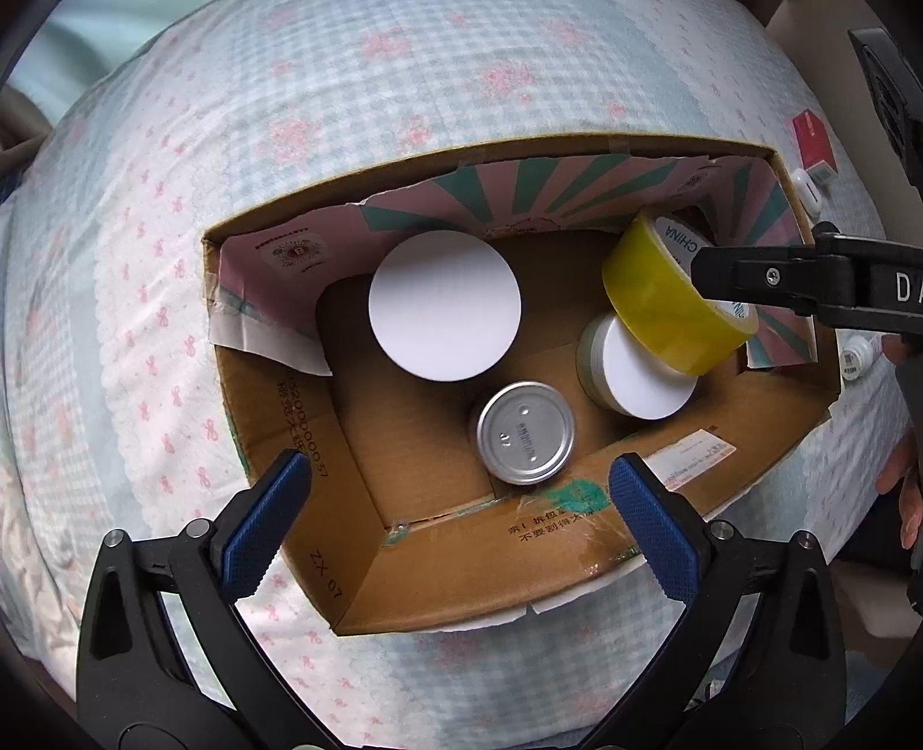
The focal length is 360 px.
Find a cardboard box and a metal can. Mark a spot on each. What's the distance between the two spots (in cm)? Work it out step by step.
Cardboard box: pixel (405, 537), depth ≈ 18.3 cm
Metal can: pixel (524, 428), depth ≈ 17.3 cm
Offset across the image ≈ 9.3 cm
Depth offset = 18.3 - 17.3 = 1.0 cm
Distance = sqrt(offset across the image^2 + depth offset^2) = sqrt(9.3^2 + 1.0^2) = 9.4 cm
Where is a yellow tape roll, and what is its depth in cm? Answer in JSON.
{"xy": [690, 332], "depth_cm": 14.8}
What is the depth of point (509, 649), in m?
0.198
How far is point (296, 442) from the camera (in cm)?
14.3
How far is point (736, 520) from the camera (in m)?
0.214
